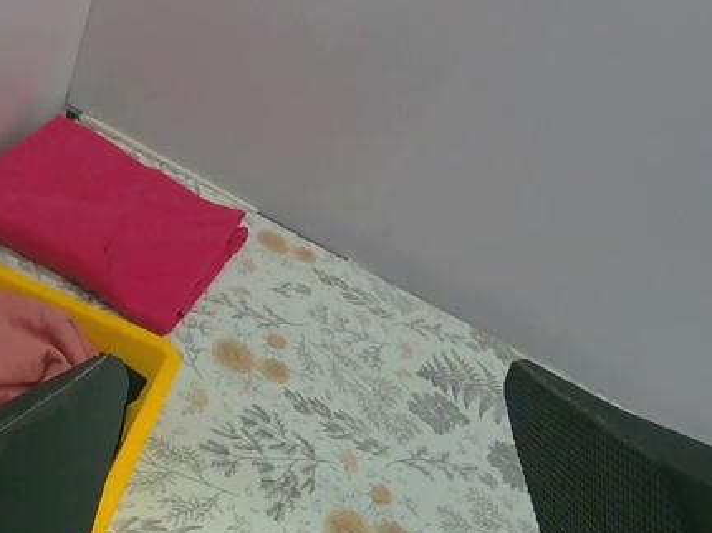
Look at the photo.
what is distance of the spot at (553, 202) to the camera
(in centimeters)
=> 76.5 centimeters
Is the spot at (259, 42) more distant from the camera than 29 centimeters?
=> yes
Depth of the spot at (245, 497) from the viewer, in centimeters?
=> 46.6 centimeters
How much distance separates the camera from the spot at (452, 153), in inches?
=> 29.4 inches
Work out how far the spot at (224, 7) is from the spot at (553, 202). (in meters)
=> 0.424 meters
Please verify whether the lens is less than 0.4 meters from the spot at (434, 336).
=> no
